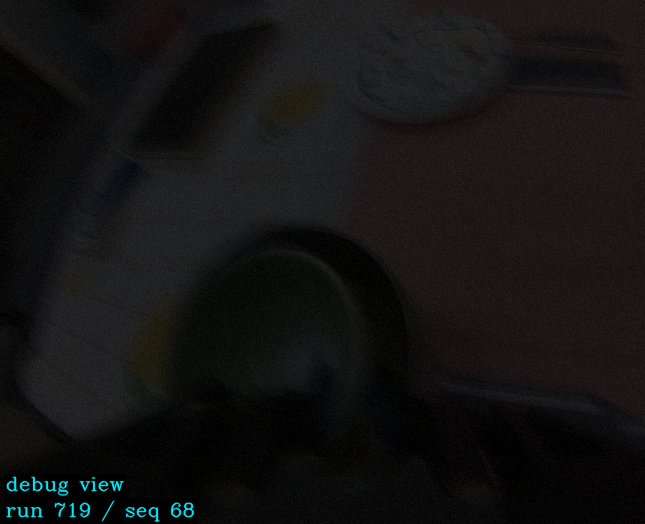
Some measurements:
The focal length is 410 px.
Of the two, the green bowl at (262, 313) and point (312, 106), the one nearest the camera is the green bowl at (262, 313).
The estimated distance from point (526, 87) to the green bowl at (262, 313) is 265 millimeters.
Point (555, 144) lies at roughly 251 millimeters from the camera.
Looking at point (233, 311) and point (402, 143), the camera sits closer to point (233, 311).
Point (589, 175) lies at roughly 231 millimeters from the camera.
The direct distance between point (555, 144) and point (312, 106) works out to 223 millimeters.
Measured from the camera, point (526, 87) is 279 millimeters away.
